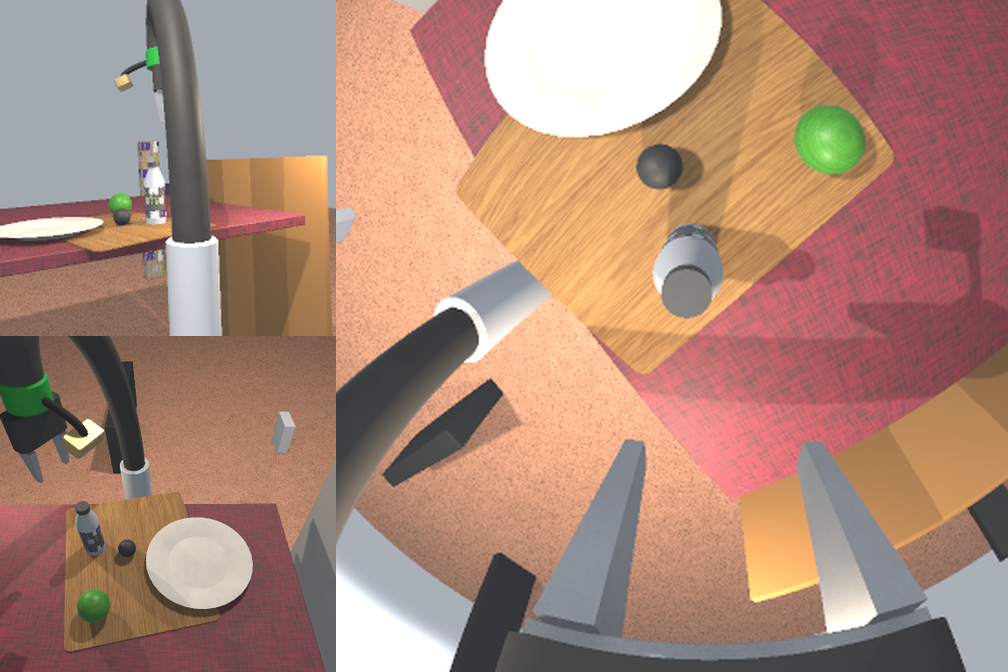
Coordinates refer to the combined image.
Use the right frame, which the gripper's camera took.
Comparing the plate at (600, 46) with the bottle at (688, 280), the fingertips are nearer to the bottle.
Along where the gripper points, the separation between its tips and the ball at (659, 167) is 0.20 m.
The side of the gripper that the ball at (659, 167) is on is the left.
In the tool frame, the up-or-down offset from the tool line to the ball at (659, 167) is 0.11 m up.
